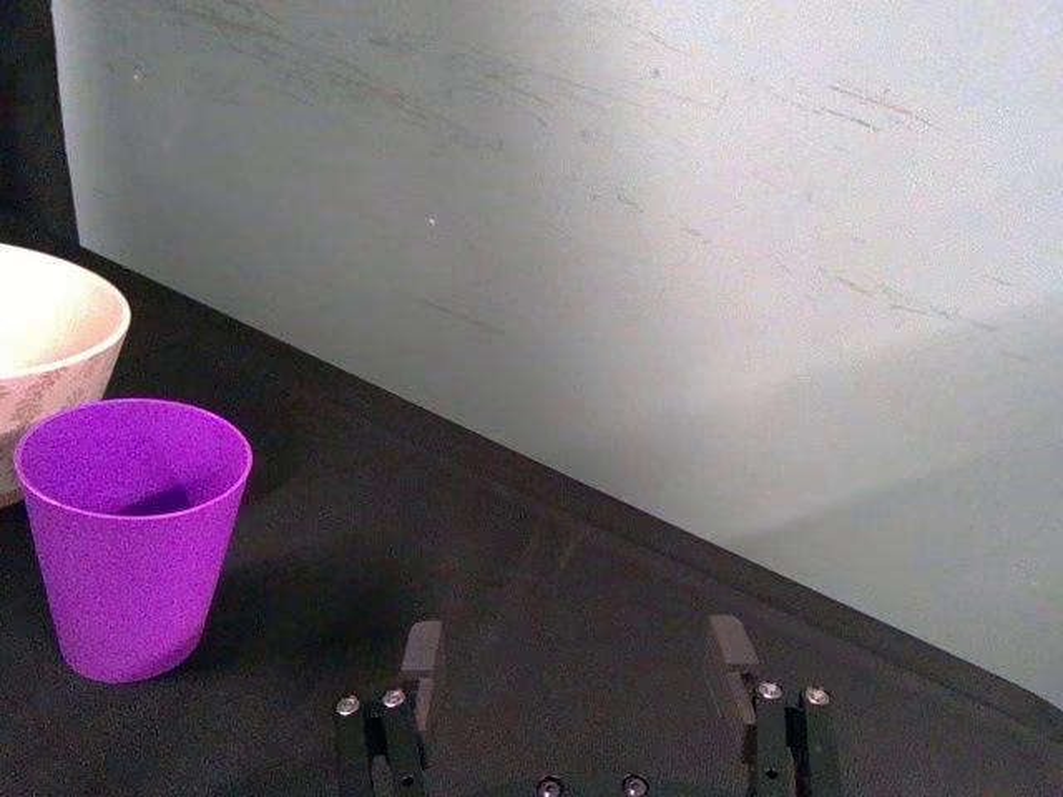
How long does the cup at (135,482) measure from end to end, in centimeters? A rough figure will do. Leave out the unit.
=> 10
